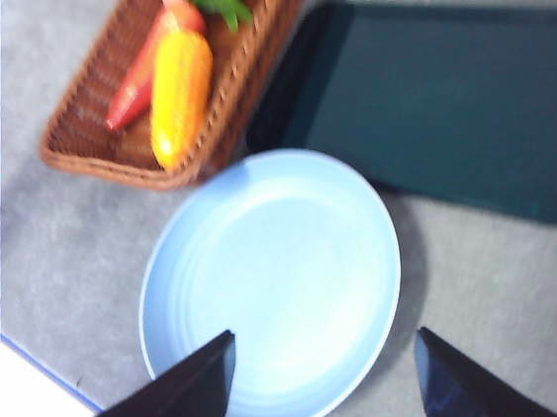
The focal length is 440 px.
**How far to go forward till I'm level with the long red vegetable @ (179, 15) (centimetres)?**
around 35.5 centimetres

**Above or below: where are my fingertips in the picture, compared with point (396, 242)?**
below

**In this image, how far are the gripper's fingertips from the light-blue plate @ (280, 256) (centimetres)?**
around 21.1 centimetres

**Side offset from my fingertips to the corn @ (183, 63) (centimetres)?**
left: 11.8 centimetres

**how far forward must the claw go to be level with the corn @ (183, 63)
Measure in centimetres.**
around 29.8 centimetres

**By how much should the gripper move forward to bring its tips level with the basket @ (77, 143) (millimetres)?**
around 299 millimetres

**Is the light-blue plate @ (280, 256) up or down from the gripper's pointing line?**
down

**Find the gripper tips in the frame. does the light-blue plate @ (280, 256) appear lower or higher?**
higher

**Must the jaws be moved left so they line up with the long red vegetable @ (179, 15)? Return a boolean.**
true

